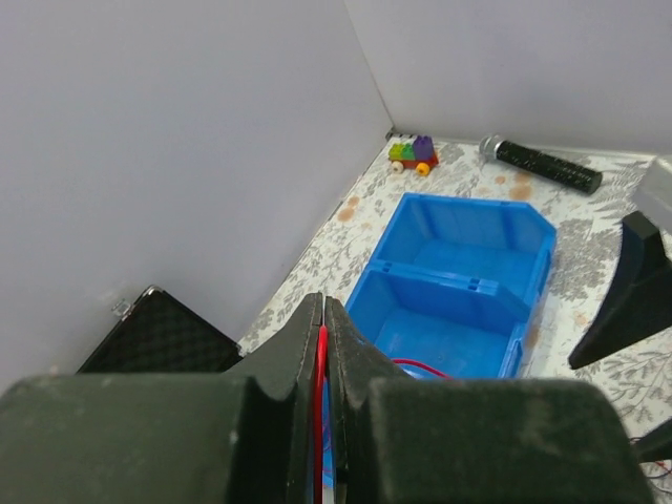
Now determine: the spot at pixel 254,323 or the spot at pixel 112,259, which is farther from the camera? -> The spot at pixel 254,323.
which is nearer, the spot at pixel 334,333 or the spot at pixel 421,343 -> The spot at pixel 334,333.
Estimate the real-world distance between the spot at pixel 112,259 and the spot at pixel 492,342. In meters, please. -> Roughly 0.592 m.
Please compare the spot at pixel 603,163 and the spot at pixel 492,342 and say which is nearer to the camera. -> The spot at pixel 492,342.
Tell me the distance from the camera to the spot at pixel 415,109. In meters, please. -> Roughly 0.955 m.
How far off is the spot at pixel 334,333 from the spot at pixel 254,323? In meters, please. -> Roughly 0.761 m.
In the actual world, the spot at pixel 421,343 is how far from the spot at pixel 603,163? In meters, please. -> Roughly 0.451 m.
